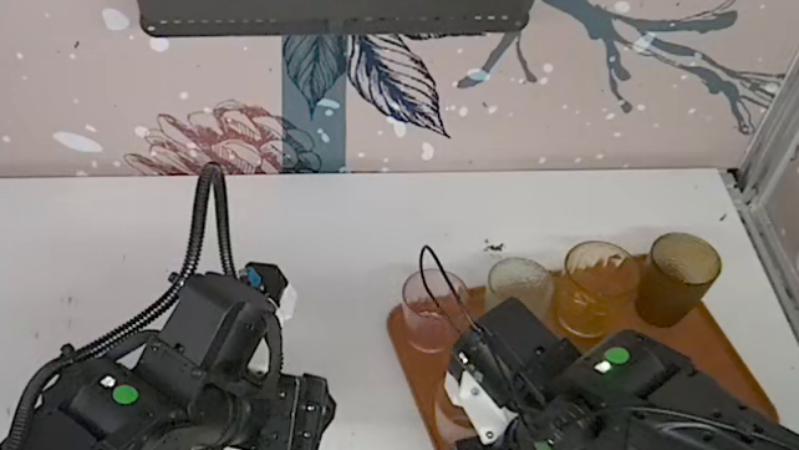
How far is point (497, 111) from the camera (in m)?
1.199
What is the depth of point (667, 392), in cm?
56.4
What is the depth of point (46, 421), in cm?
53.8
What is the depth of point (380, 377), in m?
1.026
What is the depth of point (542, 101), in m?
1.184
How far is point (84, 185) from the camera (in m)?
1.254
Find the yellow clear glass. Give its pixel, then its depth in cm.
(591, 269), 105.9 cm
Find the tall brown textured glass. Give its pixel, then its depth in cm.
(682, 267), 106.0 cm
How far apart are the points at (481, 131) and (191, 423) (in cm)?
76.2
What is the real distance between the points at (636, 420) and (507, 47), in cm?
67.7
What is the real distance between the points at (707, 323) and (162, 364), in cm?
74.2
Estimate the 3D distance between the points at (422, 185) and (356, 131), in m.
0.119
